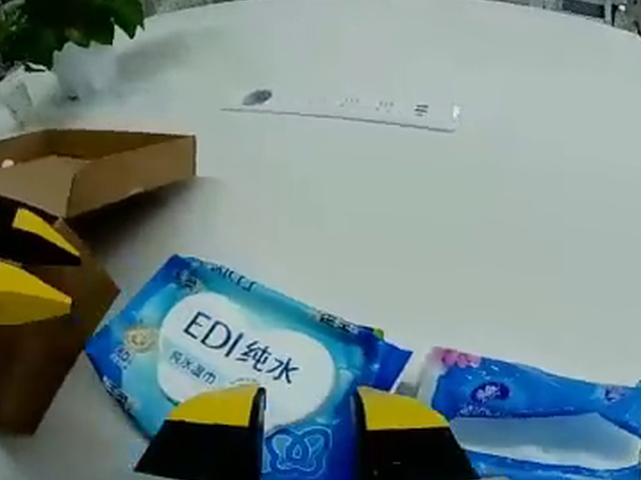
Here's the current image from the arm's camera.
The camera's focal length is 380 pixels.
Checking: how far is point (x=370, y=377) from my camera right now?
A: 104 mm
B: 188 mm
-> B
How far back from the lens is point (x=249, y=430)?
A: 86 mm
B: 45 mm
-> A
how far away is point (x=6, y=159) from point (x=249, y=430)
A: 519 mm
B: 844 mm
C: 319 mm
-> A
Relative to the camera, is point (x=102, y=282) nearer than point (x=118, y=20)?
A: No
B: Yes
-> B
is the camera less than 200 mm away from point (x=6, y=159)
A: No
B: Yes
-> A
